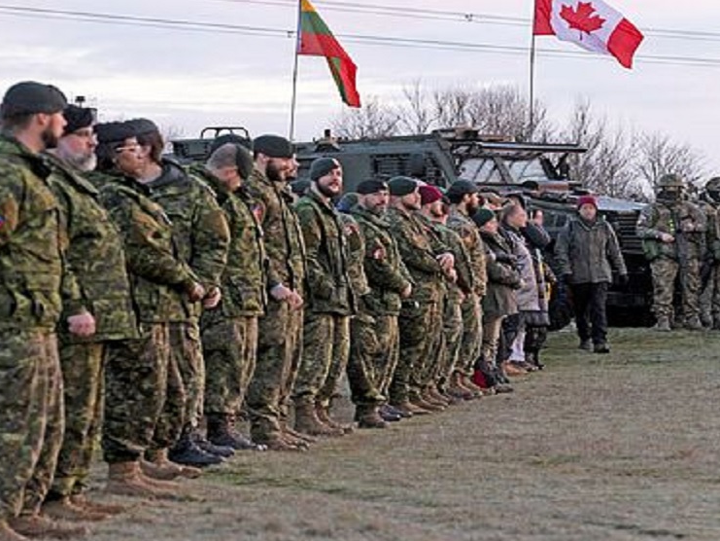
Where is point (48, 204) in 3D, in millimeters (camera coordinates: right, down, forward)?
(-1234, -259, 7509)

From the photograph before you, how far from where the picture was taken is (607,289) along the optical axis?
838 inches

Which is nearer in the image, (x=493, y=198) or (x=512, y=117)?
(x=493, y=198)

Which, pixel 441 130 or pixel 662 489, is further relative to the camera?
pixel 441 130

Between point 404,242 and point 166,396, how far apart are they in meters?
4.67

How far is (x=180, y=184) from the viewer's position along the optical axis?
10.2m

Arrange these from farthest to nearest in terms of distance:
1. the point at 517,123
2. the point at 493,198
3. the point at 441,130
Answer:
1. the point at 517,123
2. the point at 441,130
3. the point at 493,198

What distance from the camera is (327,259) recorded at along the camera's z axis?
12.1m

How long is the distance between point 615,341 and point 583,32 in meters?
8.03

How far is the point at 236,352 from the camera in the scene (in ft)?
34.9

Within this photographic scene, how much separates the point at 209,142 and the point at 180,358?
13.2 m

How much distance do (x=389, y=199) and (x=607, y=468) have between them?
4.32 m

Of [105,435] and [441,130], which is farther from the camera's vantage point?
[441,130]

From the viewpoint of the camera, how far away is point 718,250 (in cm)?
2240

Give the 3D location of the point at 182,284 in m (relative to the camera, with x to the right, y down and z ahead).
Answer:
(-0.86, 0.07, 9.23)

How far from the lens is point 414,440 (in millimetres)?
11804

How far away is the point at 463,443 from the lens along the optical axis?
455 inches

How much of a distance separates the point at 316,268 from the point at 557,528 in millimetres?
4324

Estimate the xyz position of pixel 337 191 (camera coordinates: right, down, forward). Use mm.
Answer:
(-145, -513, 12338)

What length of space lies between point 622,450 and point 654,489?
5.76 feet

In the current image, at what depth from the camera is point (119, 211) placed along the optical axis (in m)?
9.14

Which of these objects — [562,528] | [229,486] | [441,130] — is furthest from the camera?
[441,130]

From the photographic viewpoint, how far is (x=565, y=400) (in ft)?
47.6
